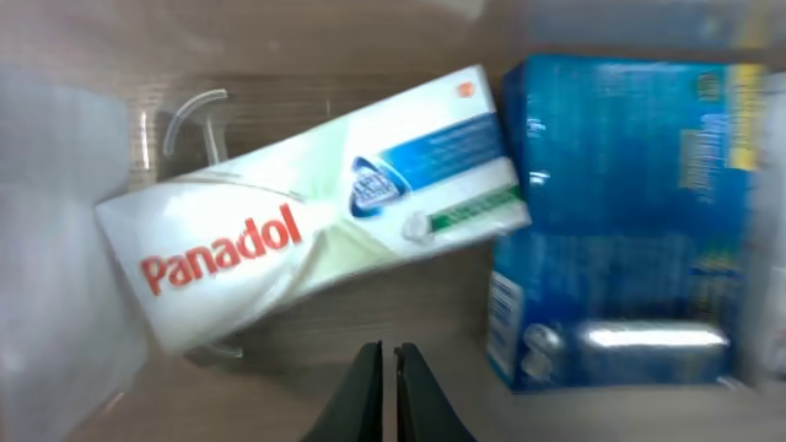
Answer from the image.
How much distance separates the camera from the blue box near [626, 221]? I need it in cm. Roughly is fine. About 13 centimetres.
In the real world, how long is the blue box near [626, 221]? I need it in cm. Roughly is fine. I'd put the blue box near [626, 221] at 11 centimetres.
